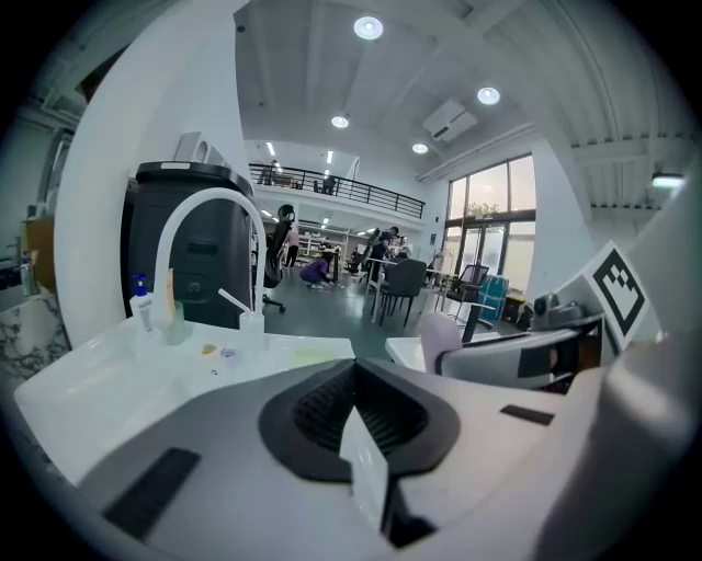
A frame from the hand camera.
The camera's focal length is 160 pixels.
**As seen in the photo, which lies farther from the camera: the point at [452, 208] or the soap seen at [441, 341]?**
point at [452, 208]

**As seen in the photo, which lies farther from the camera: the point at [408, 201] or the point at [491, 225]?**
point at [408, 201]

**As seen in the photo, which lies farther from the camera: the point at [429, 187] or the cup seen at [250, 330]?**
point at [429, 187]

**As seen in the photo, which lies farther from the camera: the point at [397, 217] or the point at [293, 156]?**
point at [397, 217]

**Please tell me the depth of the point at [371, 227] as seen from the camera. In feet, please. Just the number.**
19.3

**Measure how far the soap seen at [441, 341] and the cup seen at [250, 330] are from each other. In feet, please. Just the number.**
1.2

